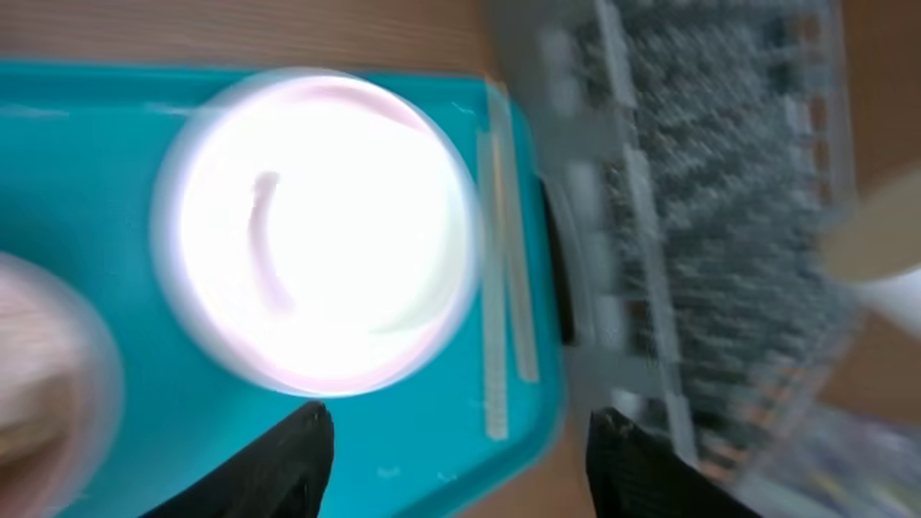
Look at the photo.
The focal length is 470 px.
Q: Along the direction of approach, how far does the teal tray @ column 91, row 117 lie ahead of the tips (inches)? Digits only.
A: 6
Q: How far must the arm move sideways so the gripper is aligned with the teal tray (inches)?
A: left: 7
Q: Which direction along the image's vertical axis must the gripper shift to point at the teal tray?
A: up
